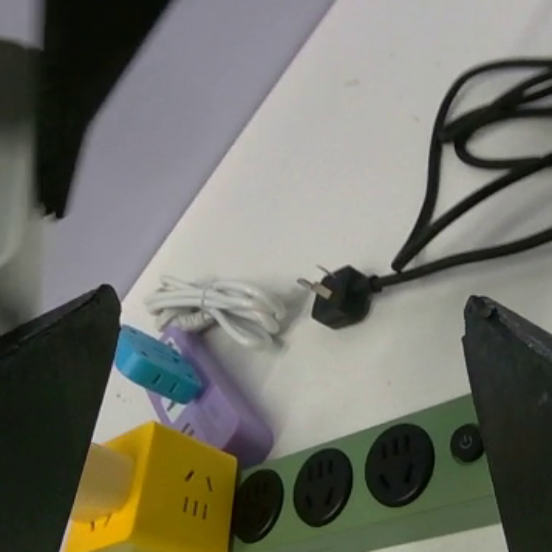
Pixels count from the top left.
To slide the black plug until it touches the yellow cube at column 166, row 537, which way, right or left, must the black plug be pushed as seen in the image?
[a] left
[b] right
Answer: [a]
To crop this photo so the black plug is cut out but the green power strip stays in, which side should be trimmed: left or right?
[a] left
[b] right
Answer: [a]
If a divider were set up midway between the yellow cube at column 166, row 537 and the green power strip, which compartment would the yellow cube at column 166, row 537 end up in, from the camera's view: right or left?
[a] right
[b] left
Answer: [b]
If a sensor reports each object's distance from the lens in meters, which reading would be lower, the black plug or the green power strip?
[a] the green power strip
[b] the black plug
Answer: [a]
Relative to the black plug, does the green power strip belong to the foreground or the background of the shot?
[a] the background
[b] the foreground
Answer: [b]
